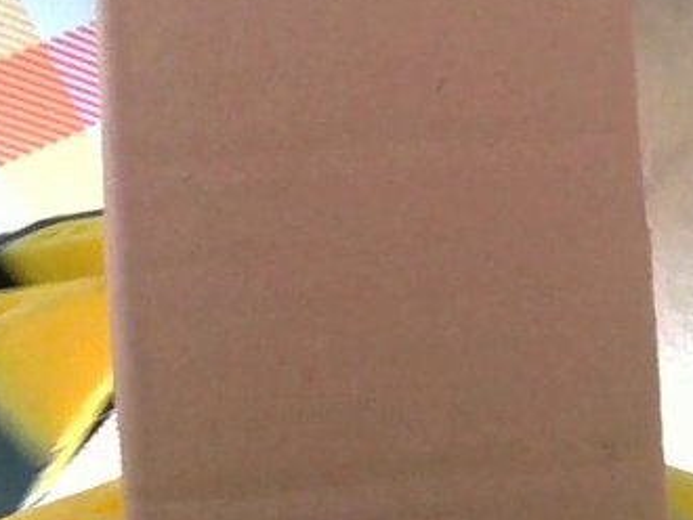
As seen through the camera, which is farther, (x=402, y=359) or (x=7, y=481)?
(x=7, y=481)

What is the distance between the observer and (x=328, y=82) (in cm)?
6.4

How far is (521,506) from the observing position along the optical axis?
0.219 ft

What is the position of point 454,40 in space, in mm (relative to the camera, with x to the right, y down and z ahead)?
(9, -18, 64)

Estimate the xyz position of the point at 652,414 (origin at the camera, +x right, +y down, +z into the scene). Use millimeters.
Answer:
(25, 12, 66)

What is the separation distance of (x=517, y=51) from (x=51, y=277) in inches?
8.06

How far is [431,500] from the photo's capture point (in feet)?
0.22

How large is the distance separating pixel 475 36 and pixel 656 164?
82 millimetres

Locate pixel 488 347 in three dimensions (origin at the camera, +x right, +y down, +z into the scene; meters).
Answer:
(0.011, 0.007, 0.066)

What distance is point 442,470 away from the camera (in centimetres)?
6.6

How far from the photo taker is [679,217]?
5.37 inches

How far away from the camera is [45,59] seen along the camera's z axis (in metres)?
0.75

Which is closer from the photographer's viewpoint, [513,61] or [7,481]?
[513,61]

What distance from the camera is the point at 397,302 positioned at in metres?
0.07

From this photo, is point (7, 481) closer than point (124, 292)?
No

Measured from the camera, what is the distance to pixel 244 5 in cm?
6.4

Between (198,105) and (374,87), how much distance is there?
0.045 feet

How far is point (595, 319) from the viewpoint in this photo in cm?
6.6

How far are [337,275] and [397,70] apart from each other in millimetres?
17
